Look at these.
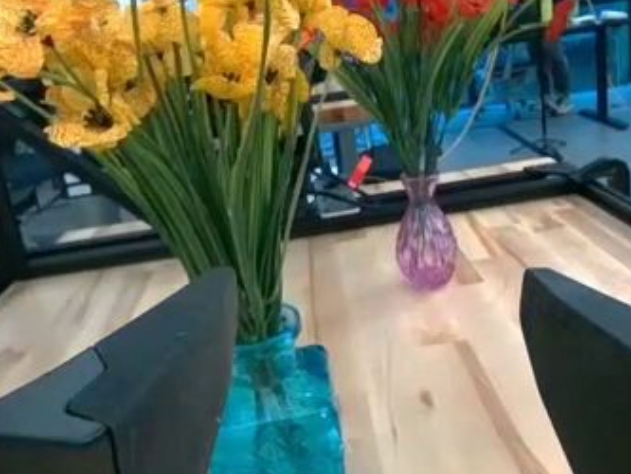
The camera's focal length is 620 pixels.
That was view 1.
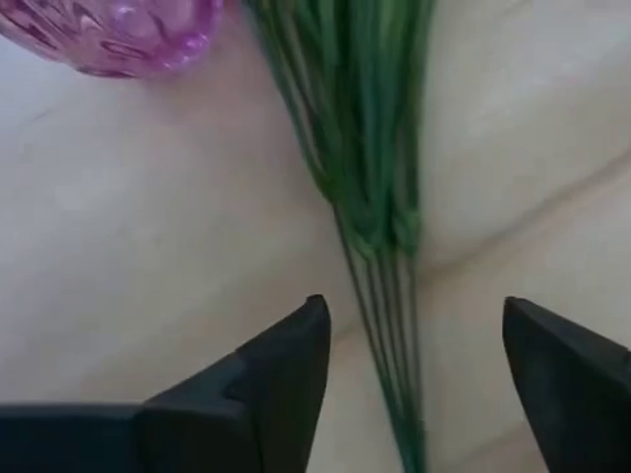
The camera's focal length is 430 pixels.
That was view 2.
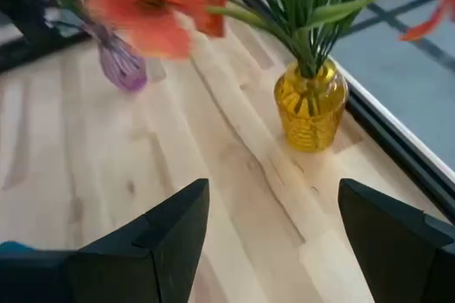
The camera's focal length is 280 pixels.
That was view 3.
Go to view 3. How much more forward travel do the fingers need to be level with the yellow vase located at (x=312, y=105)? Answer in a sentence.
Looking down the gripper's axis, the fingertips are behind the yellow vase located at (x=312, y=105) by 16.2 cm.
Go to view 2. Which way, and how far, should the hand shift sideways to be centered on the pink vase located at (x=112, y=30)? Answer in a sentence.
In the left-right direction, the pink vase located at (x=112, y=30) is displaced from the claw by 7.6 cm left.
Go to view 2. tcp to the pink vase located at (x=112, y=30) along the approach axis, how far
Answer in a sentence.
The approach depth from the fingertips to the pink vase located at (x=112, y=30) is about 1.9 cm.
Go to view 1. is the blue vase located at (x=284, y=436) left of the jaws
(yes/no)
Yes.
